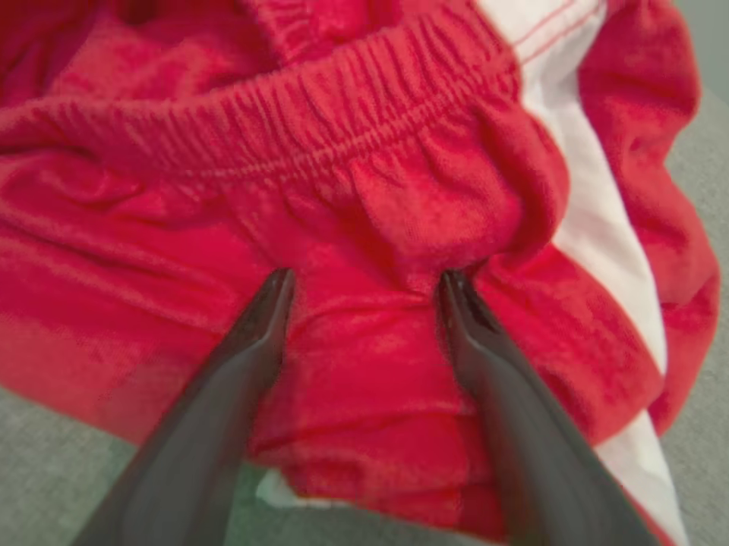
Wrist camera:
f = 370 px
What's nearer the camera in this picture, the spot at (x=724, y=172) or the spot at (x=714, y=416)?

the spot at (x=714, y=416)

Work out how far the spot at (x=63, y=502) is from the camera's viewpoint.

6.5 centimetres

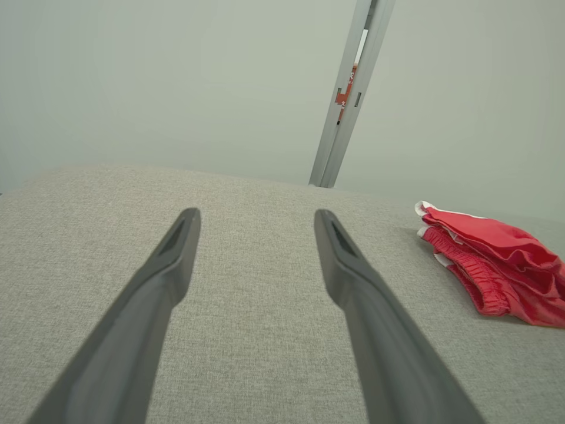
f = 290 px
What's nearer the camera in this picture, the spot at (x=495, y=288) or the spot at (x=80, y=384)?

the spot at (x=80, y=384)

Work out how far the spot at (x=40, y=325) is from the camera's viewpoint.

19.0 centimetres

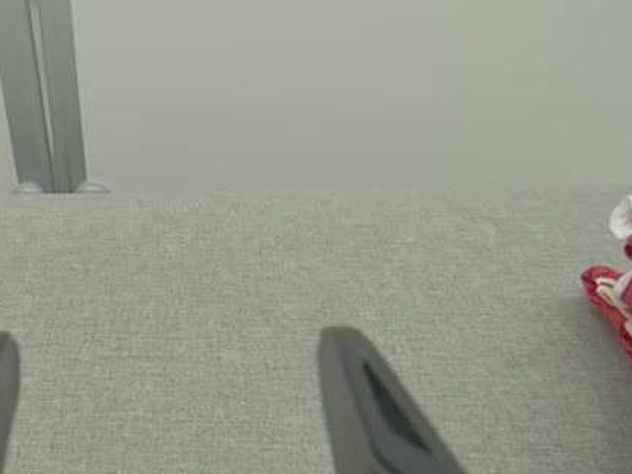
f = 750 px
What's nearer the camera in this picture, the spot at (x=176, y=400) or the spot at (x=164, y=175)?

the spot at (x=176, y=400)

Work out how far the spot at (x=186, y=123) is from the camera's viewpoint.

74.8 centimetres

